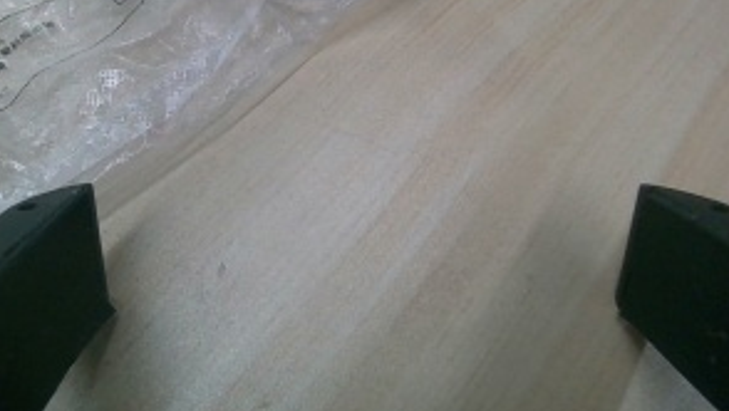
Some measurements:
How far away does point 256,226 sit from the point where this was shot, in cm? ~10.3 cm
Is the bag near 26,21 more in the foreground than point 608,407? no
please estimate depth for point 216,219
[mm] ~103 mm
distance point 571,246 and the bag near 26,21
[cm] ~13.1 cm
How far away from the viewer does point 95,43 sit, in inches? ~4.6 in
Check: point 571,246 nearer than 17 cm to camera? yes
